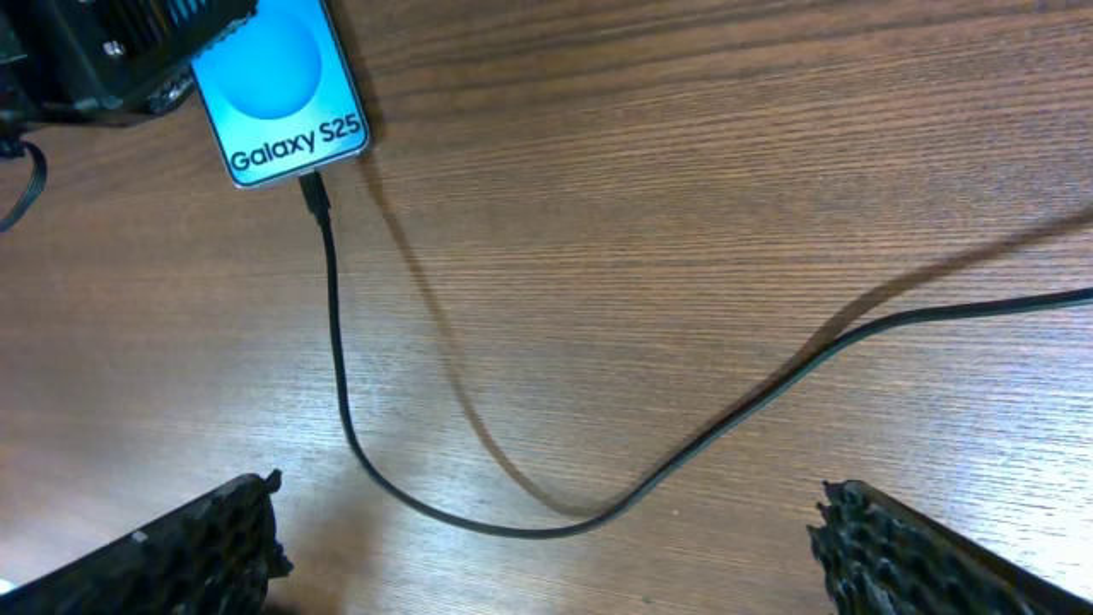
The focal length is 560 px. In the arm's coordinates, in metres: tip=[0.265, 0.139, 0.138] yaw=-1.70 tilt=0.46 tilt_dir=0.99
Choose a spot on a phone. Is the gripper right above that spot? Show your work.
Phone: at (275, 82)
Spot straight below the gripper: (689, 316)
Offset right in the picture ≈ -0.194 m
Offset up in the picture ≈ 0.097 m
Picture right, in the arm's axes = (cos(yaw), sin(yaw)) = (cos(-1.70), sin(-1.70)) = (-0.129, -0.992)
Picture up, in the arm's axes = (-sin(yaw), cos(yaw)) = (0.992, -0.129)
Move = offset right * picture right + offset up * picture up = -0.194 * (-0.129, -0.992) + 0.097 * (0.992, -0.129) = (0.121, 0.180) m
Target = tip + move = (0.265, 0.139) + (0.121, 0.180) = (0.386, 0.319) m
Distance to move = sqrt(0.121^2 + 0.180^2) = 0.217 m
Lined up (within 0.02 m)? 0.217 >= 0.02, so no
